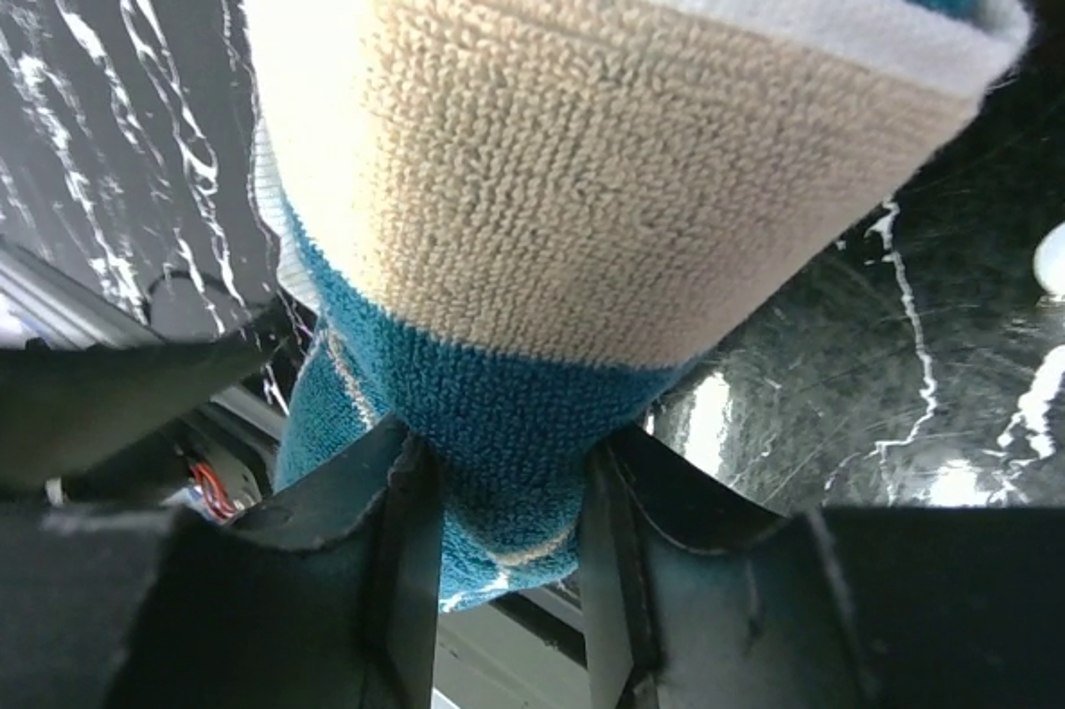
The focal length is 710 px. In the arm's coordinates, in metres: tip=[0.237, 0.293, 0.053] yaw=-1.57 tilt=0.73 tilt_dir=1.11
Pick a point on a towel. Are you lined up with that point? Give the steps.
Towel: at (579, 97)
Going straight down, the gripper lands at: (618, 298)
Gap right in the image ≈ 0.039 m (measured in the arm's xy plane; from this camera angle, the point appears left of the landing spot)
Gap up in the image ≈ 0.077 m
Image right, in the arm's axes = (cos(yaw), sin(yaw)) = (cos(-1.57), sin(-1.57)) = (0.001, -1.000)
Image up, in the arm's axes = (-sin(yaw), cos(yaw)) = (1.000, 0.001)
Move = gap right × image right + gap up × image up = 0.039 × (0.001, -1.000) + 0.077 × (1.000, 0.001) = (0.077, -0.039) m
New position = tip + move = (0.237, 0.293) + (0.077, -0.039) = (0.314, 0.254) m
Length of the move = √(0.077² + (-0.039)²) = 0.086 m
Lined up (within 0.02 m)? 0.086 ≥ 0.02, so no
